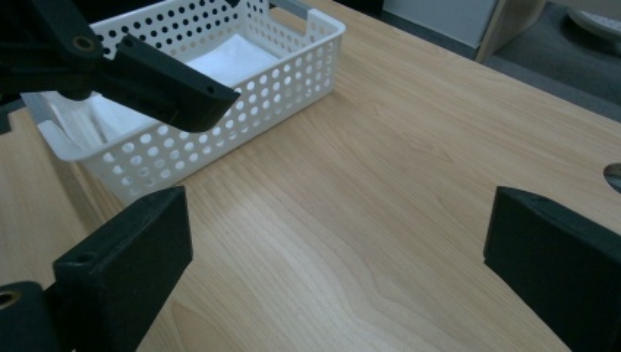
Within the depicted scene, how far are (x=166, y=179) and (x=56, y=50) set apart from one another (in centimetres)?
22.8

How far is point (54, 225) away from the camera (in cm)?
29.1

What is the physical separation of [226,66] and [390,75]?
217 mm

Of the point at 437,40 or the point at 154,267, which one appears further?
the point at 437,40

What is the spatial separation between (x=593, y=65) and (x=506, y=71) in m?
0.407

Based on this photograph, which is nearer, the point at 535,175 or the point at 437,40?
the point at 535,175

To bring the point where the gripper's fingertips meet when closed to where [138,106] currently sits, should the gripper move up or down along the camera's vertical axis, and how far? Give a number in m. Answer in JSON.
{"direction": "up", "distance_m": 0.029}

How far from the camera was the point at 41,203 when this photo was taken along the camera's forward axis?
306 millimetres

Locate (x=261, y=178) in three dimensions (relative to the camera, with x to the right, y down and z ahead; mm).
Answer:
(-49, 3, 320)

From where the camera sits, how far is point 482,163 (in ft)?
1.069

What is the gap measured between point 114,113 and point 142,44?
0.336m

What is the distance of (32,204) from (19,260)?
0.061 metres

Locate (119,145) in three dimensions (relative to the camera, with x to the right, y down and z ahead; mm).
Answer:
(-147, -23, 244)

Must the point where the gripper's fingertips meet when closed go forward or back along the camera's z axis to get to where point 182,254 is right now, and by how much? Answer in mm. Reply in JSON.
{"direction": "back", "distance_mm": 24}

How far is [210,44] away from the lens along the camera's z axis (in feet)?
1.498

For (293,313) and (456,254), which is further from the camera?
(456,254)

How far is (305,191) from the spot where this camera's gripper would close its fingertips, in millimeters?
196

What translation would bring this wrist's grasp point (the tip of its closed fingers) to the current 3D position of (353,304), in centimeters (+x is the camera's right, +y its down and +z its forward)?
(2.4, 9.1, 12.8)

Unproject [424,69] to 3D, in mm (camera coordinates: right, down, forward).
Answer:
(156, -145, 435)

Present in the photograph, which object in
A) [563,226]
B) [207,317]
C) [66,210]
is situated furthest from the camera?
[66,210]

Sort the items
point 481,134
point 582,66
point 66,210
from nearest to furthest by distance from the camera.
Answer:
point 66,210 < point 481,134 < point 582,66

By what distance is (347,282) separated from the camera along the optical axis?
251 mm

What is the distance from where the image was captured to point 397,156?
13.19 inches

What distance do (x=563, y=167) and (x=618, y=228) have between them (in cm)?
7.0

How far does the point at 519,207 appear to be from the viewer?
8.0cm

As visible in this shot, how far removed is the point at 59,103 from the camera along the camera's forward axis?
0.358 m

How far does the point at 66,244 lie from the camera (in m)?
0.277
